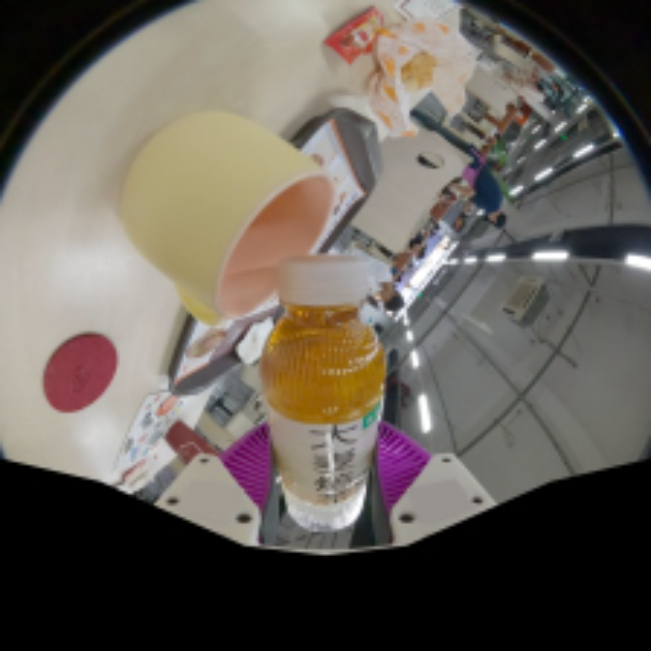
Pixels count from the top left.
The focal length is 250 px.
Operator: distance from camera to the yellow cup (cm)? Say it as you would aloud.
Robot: eight centimetres
